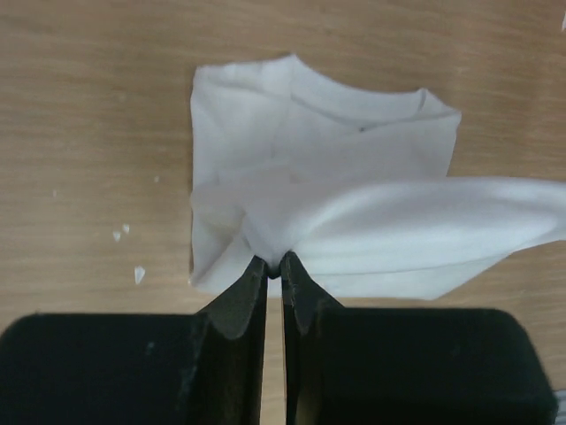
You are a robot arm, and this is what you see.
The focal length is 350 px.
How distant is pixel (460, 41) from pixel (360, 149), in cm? 15.6
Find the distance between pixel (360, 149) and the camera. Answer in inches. 13.6
